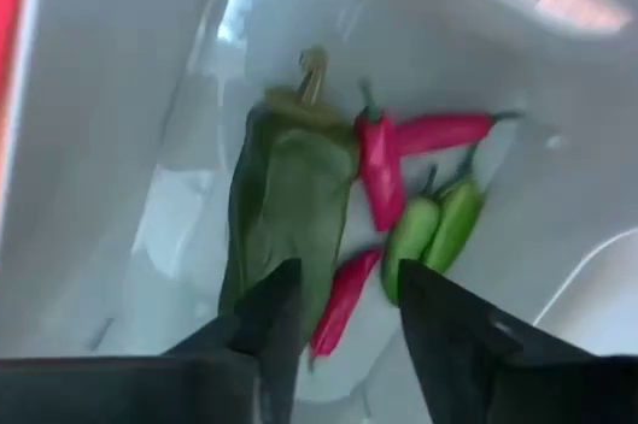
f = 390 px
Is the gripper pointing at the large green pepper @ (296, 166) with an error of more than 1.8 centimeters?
yes

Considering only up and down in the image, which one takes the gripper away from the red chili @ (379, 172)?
down

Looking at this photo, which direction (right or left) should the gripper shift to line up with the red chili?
right

